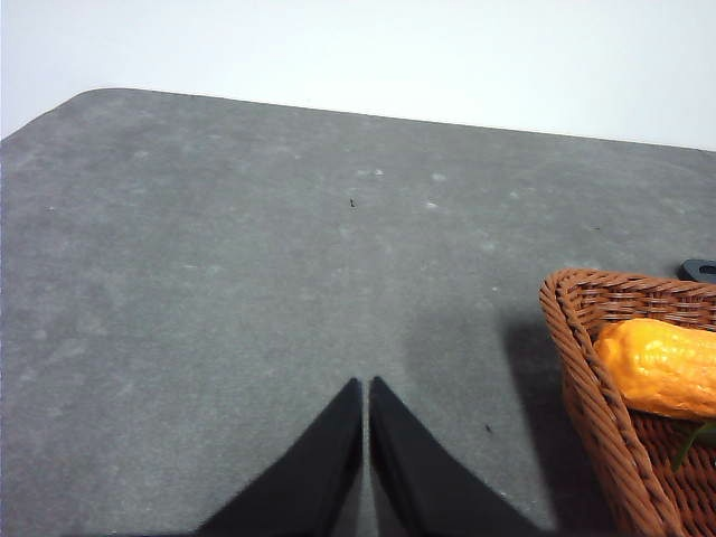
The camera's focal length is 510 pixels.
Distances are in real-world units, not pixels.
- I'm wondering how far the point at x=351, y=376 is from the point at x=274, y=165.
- around 0.312m
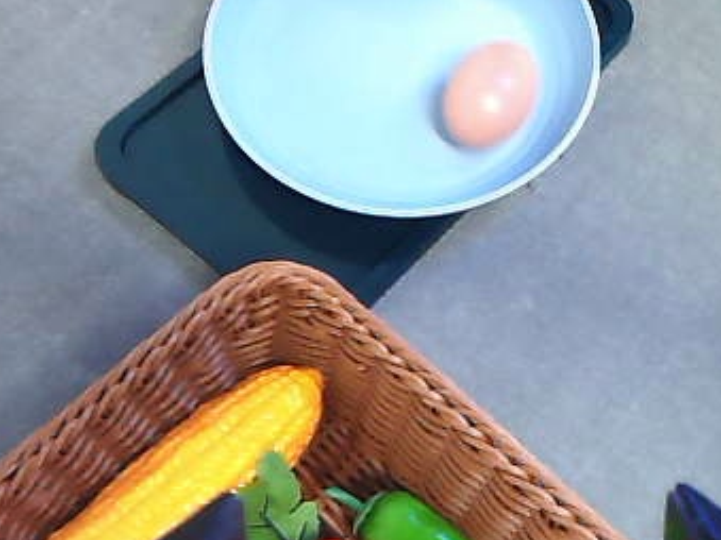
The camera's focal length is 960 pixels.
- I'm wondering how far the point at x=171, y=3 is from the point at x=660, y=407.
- around 0.345m
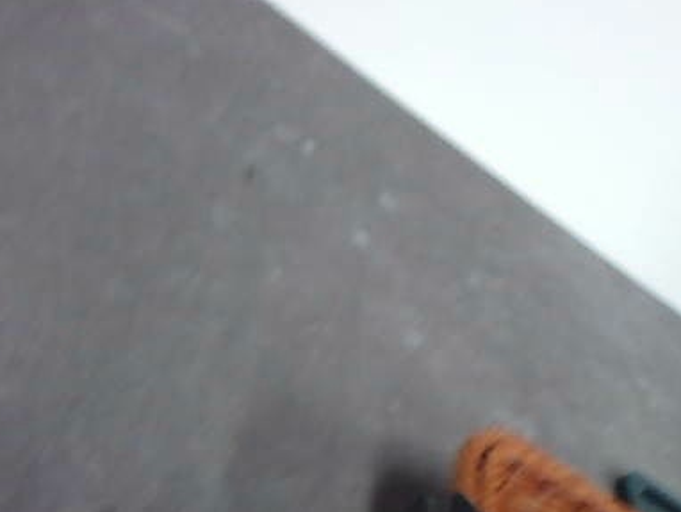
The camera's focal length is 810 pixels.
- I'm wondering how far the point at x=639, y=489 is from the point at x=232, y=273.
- around 0.284m
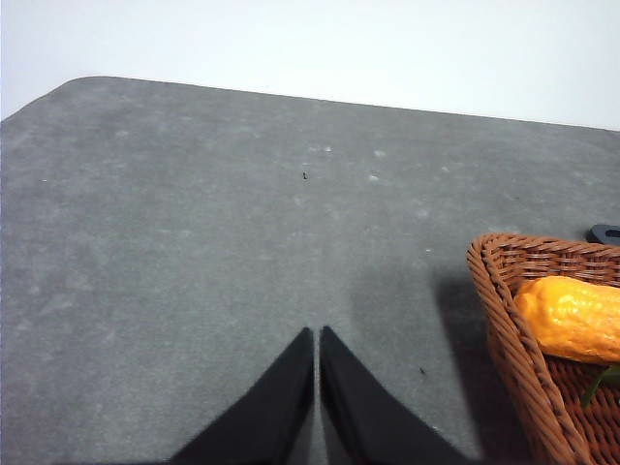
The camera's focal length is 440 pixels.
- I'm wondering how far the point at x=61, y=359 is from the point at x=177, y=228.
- around 0.145m
